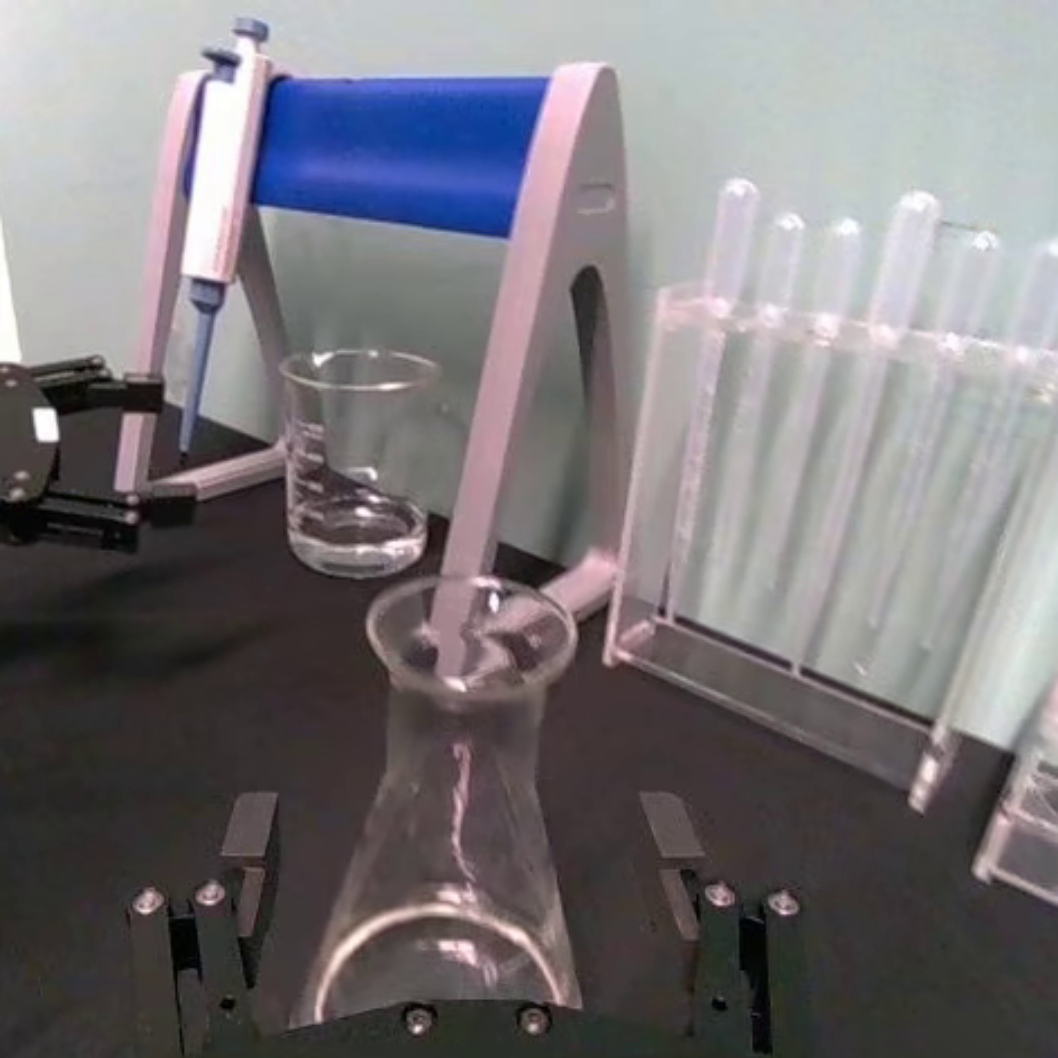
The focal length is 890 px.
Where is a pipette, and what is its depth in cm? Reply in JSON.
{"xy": [728, 252], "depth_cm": 36.7}
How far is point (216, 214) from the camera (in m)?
0.479
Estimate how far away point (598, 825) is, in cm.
34.4
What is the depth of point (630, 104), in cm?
43.6
